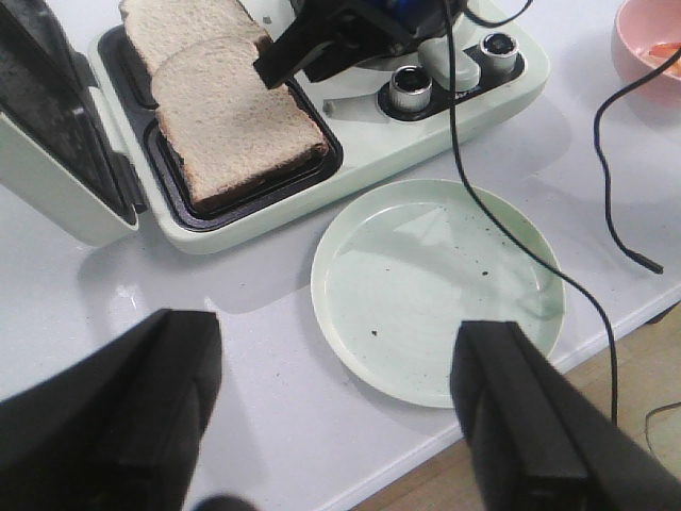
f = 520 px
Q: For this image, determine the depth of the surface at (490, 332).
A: Close to 10.5 cm.
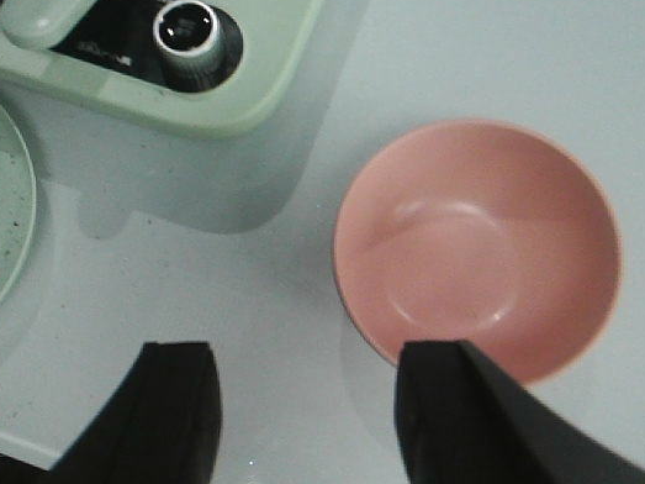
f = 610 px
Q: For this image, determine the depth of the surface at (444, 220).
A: Close to 33.9 cm.
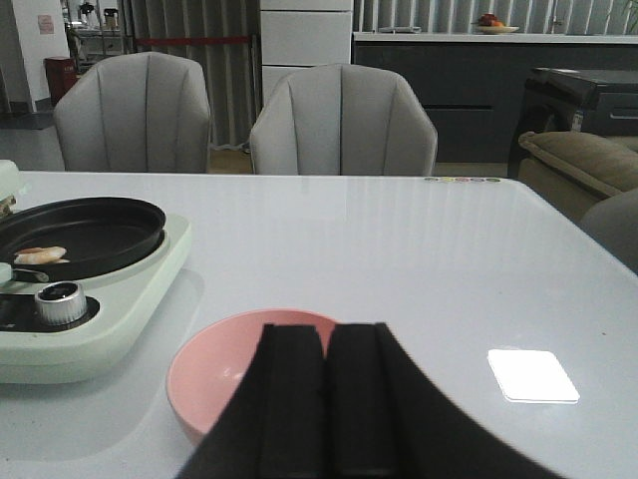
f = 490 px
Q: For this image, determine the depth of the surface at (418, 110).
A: Close to 126.6 cm.
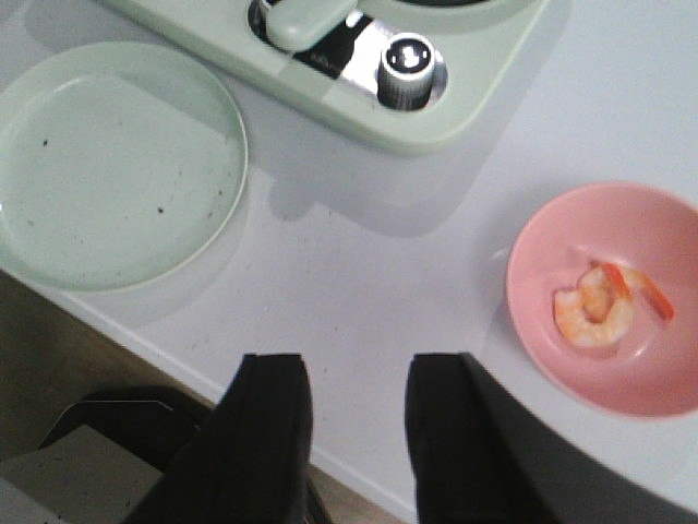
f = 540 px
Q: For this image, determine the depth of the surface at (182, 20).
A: Close to 34.4 cm.
